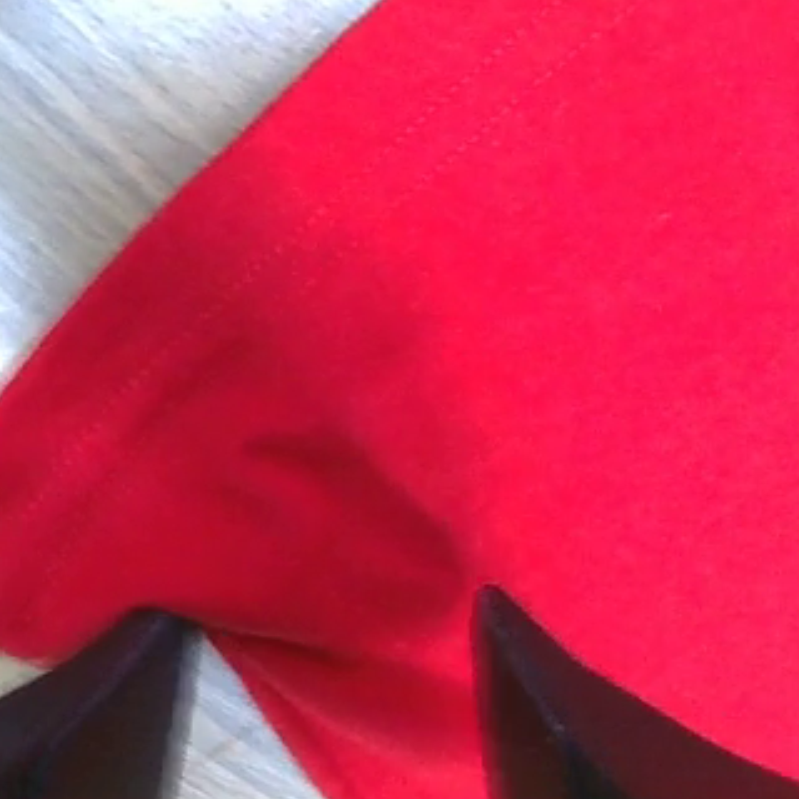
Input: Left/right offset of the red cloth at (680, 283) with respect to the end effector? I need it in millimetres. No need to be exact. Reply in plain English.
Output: That's 53mm to the right.
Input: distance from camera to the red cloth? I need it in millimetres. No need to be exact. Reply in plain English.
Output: About 145mm from the camera.
